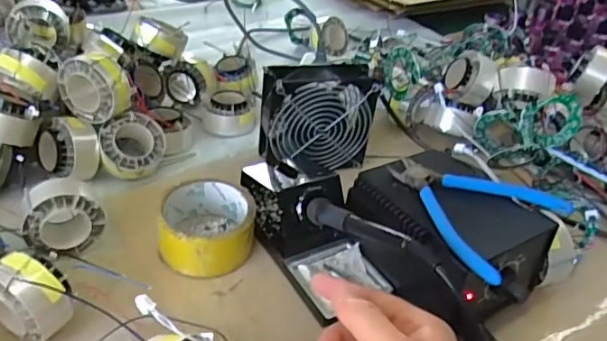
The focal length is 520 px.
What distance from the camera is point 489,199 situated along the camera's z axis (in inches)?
17.83

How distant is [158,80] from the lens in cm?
63.8

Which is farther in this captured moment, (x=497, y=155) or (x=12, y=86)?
(x=497, y=155)

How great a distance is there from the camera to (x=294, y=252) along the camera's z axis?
446mm

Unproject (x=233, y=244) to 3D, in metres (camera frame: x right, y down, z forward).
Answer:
(-0.061, 0.065, 0.449)

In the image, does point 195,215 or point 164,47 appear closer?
point 195,215

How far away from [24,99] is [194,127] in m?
0.20

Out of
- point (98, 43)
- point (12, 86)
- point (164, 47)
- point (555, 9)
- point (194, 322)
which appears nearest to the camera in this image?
point (194, 322)

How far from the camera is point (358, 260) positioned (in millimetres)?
461

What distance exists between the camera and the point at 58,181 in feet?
1.51

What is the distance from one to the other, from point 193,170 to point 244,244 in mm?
151

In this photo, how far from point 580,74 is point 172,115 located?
525 millimetres

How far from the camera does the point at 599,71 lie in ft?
2.18

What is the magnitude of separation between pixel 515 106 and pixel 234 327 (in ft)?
1.36

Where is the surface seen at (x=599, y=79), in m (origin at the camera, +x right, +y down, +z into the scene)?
(0.383, -0.118, 0.668)

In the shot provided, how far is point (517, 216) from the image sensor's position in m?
0.43

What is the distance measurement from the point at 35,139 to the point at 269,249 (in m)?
0.27

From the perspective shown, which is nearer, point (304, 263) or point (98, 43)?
point (304, 263)

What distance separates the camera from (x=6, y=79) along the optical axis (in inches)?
19.74

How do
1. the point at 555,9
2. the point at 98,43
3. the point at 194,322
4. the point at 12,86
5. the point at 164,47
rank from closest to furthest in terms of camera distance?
1. the point at 194,322
2. the point at 12,86
3. the point at 98,43
4. the point at 164,47
5. the point at 555,9

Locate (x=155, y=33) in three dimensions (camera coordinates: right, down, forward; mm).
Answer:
(-180, -167, 629)

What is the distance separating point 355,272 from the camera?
0.45 m

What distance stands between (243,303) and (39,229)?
18.1 cm
